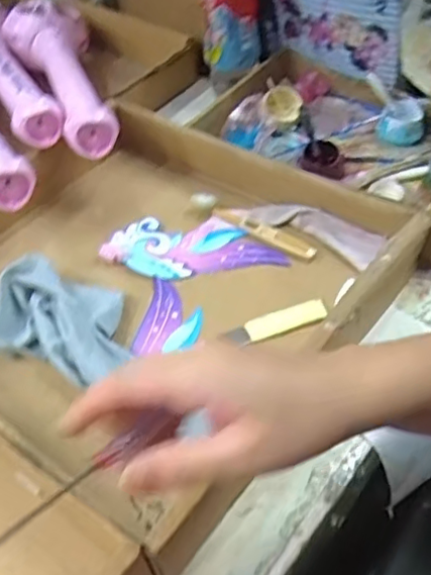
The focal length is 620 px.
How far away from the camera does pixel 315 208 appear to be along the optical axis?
57.5 centimetres

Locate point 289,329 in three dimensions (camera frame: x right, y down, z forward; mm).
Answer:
(60, 35, 506)

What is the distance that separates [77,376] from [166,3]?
55.1 centimetres

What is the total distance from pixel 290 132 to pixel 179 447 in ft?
1.562

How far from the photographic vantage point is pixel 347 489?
0.423 meters

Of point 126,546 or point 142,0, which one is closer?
point 126,546

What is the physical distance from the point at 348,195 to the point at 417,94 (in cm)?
18.0

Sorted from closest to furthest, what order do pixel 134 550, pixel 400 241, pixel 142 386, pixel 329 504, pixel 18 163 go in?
1. pixel 142 386
2. pixel 134 550
3. pixel 329 504
4. pixel 400 241
5. pixel 18 163

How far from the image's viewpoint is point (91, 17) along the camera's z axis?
0.818 m

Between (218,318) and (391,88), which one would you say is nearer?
(218,318)

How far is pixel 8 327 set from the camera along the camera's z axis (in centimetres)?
52.0

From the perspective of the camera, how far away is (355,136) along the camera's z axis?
0.675 meters

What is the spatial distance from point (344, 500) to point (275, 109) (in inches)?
17.16

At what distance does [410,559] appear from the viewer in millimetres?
1048

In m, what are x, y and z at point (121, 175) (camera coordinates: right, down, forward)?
(-0.101, -0.120, 0.665)

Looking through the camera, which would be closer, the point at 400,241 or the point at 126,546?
the point at 126,546

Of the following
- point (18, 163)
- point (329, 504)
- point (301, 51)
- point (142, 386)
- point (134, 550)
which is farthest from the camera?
point (301, 51)

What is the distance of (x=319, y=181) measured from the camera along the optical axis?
22.26 inches

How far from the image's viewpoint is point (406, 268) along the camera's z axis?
0.502 meters

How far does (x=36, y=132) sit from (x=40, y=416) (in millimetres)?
294

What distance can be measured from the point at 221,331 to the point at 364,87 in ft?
1.166

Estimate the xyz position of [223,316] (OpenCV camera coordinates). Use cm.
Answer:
(0.7, 2.5, 52.5)

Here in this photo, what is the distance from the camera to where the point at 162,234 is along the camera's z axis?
594 mm
